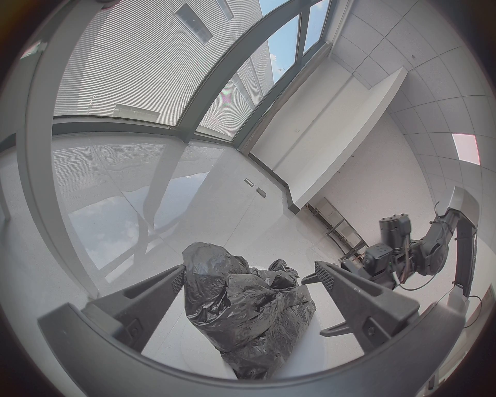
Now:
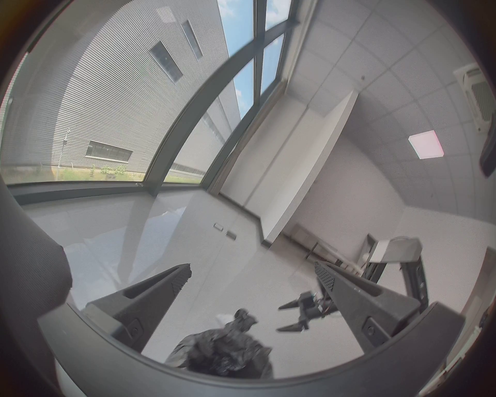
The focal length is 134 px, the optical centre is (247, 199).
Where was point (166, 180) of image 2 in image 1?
[198, 130]
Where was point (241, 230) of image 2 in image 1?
[269, 191]
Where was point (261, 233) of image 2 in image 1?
[289, 198]
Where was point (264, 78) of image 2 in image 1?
[309, 36]
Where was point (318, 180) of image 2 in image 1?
[355, 155]
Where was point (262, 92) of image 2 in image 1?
[304, 51]
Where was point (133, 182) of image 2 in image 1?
[165, 125]
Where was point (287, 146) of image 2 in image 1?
[326, 114]
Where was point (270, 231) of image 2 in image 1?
[298, 198]
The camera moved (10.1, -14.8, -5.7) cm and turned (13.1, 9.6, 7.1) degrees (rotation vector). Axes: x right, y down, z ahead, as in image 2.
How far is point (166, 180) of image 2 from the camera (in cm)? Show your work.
Match in image 1: (198, 130)
Lens distortion: too large to triangulate
Depth by eye ≈ 142.2 cm
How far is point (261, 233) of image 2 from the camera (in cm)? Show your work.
Match in image 1: (289, 198)
Lens distortion: small
Corrected for the turn = (289, 198) rotated by (-13.1, -9.6, -7.1) degrees = (267, 225)
Shift in y = 225 - 233 = -8 px, too small to triangulate
Depth by eye ≈ 202.3 cm
